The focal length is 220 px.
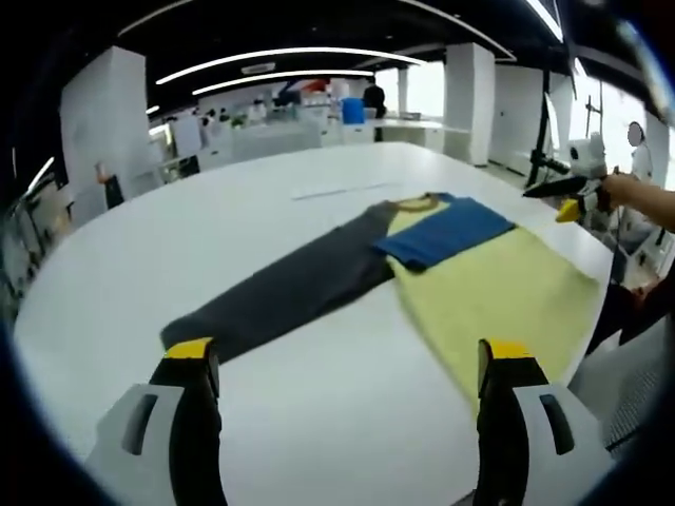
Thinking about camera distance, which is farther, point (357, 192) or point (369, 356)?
point (357, 192)

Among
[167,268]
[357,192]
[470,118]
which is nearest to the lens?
[167,268]

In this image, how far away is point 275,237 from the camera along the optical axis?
0.387 metres

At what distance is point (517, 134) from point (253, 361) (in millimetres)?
5048

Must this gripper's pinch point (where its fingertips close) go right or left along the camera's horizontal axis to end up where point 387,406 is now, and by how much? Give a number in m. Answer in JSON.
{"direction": "right", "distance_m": 0.039}

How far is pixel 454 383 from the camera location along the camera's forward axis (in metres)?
0.167

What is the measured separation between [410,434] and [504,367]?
0.416 feet

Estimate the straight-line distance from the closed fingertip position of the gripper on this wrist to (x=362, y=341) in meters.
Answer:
0.110

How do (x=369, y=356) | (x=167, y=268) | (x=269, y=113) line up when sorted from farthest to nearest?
1. (x=269, y=113)
2. (x=167, y=268)
3. (x=369, y=356)

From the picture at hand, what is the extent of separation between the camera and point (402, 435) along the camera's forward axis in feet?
0.441

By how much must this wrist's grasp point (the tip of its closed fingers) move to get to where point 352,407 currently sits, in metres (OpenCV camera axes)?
(0.008, 0.089, 0.037)

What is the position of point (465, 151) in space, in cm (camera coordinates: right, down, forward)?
(215.4, -177.9, 336.0)

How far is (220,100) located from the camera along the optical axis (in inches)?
168.89

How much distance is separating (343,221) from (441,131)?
10.172ft

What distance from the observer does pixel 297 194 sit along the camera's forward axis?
52.7 cm

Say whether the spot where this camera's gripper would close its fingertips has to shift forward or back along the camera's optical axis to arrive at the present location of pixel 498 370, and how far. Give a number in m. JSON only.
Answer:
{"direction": "back", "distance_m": 0.058}

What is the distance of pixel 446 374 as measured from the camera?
17.7 centimetres

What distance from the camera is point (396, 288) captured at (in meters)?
0.277

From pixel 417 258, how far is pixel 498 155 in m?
4.955

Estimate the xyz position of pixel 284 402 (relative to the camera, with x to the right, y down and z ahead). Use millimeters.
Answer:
(-57, 140, 165)

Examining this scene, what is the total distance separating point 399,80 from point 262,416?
6.865 m

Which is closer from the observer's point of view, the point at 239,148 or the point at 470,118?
the point at 239,148

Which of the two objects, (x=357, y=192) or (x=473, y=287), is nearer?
(x=473, y=287)

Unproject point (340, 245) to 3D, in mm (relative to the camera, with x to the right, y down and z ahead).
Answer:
(-10, -7, 346)

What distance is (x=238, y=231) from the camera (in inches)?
16.45

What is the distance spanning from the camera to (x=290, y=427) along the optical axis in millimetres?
144

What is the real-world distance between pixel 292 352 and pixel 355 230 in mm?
226
